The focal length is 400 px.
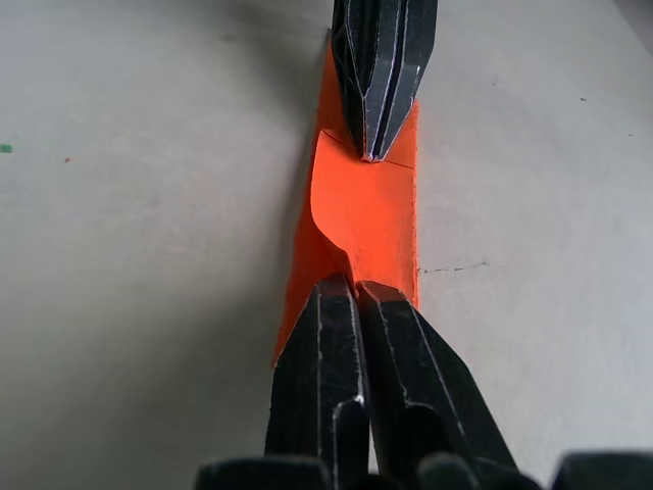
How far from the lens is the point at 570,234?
0.150 metres

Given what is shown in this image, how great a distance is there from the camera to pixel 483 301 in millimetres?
121

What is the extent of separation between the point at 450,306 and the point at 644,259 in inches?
3.97

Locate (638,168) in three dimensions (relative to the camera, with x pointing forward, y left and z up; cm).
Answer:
(19.3, -15.3, 3.6)

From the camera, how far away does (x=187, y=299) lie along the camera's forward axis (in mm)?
96

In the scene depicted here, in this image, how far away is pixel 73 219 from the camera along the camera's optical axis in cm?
9.8

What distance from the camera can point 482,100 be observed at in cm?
17.8

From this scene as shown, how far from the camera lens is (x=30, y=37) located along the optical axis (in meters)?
0.120

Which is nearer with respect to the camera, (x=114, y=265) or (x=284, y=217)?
(x=114, y=265)

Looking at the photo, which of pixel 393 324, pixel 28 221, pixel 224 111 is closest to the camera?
pixel 393 324

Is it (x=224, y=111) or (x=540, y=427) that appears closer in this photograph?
(x=540, y=427)

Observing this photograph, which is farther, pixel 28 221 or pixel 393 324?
pixel 28 221

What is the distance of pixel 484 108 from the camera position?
175 mm

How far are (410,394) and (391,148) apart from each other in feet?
0.325

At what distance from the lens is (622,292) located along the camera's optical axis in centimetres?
14.3

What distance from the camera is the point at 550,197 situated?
158mm

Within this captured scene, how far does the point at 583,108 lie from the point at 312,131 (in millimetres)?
158

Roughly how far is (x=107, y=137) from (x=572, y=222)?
0.166 m

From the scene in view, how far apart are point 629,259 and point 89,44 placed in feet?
0.687

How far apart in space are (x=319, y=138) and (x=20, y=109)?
85mm

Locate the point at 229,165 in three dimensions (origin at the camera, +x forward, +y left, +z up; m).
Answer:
(0.120, 0.029, 0.023)

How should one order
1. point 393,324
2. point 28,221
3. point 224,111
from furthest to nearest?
point 224,111, point 28,221, point 393,324

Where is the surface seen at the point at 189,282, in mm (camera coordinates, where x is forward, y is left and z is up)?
(98, 34, -10)
